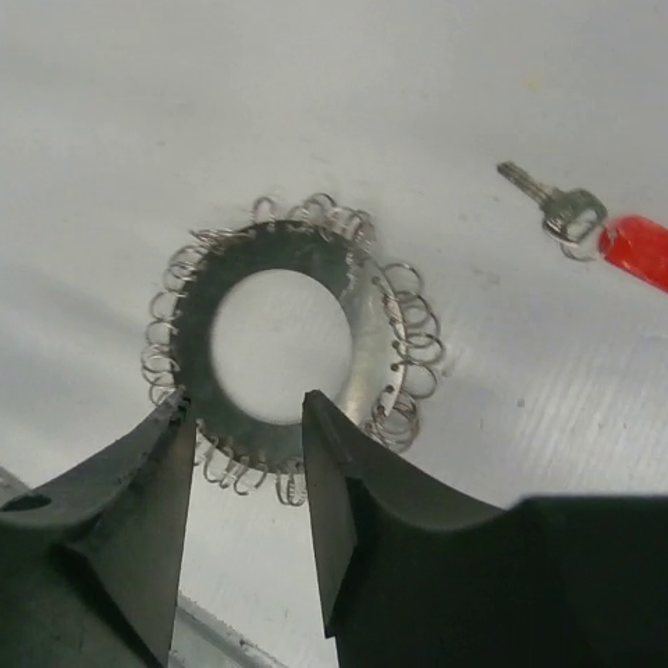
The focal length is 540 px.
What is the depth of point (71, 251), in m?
0.37
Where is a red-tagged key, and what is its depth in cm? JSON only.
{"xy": [649, 251], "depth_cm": 23.1}
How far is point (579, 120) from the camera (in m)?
0.25
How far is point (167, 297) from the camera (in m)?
0.34
